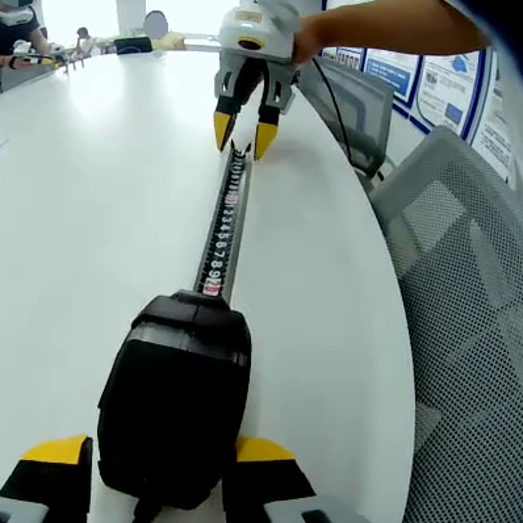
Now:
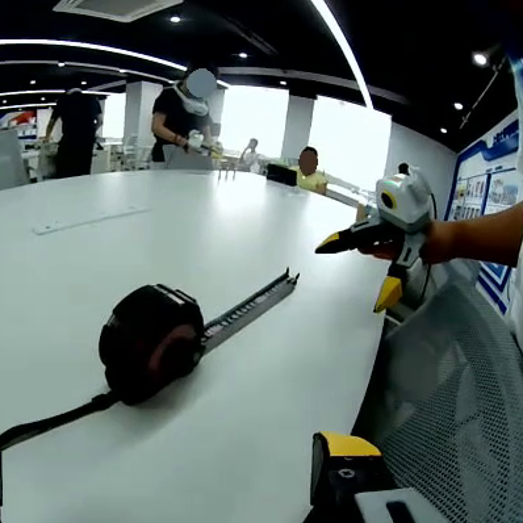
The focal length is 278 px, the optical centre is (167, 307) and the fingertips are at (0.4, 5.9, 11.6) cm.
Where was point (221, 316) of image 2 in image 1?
[204, 256]
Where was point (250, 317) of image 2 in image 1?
[238, 227]
